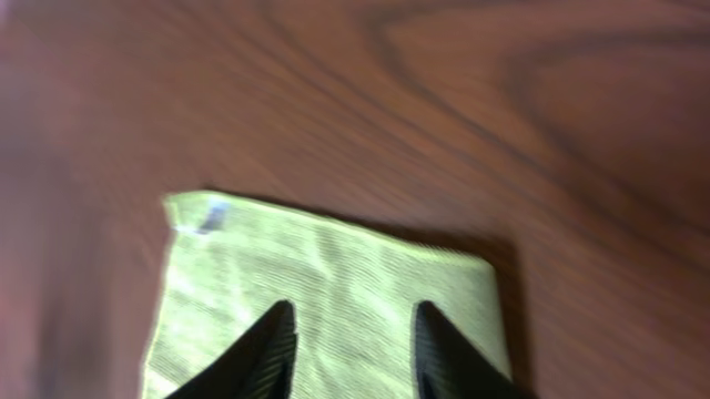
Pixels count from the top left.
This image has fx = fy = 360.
Roughly how far is the spot at pixel (484, 319) from the spot at pixel (103, 72) in the actual scene in centimeters? Format: JSON Answer: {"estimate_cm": 42.7}
How far does the spot at pixel (103, 72) lie from the point of view of this shot in centimeters? Format: JSON Answer: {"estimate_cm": 37.4}
Between the spot at pixel (274, 317) and the spot at pixel (484, 319), what's closest to the camera? Format: JSON Answer: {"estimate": "spot at pixel (274, 317)"}
Report the depth value at the spot at pixel (73, 144). Measure in centimeters. Format: JSON Answer: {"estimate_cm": 39.1}
Depth check: which is nearer the camera, the spot at pixel (377, 129) or the spot at pixel (200, 116)? Format: JSON Answer: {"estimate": "spot at pixel (377, 129)"}
camera to the spot at pixel (385, 41) distance pls
Measure in centimeters. Format: JSON Answer: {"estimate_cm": 20.8}
